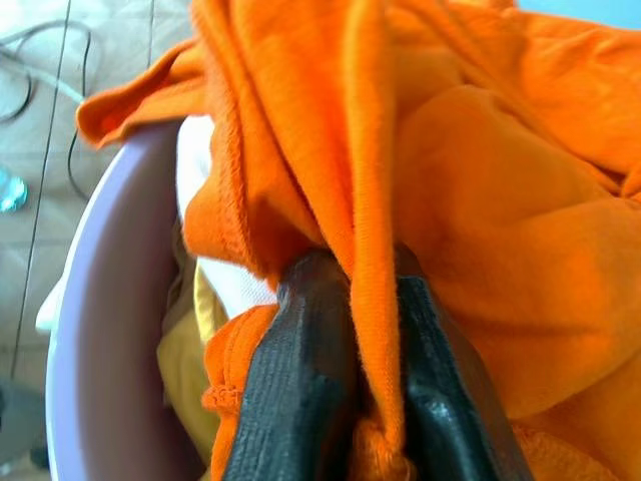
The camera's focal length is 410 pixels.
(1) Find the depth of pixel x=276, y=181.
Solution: I'd estimate 7.7cm.
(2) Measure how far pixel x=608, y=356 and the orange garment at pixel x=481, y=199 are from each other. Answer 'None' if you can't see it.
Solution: ~4.2cm
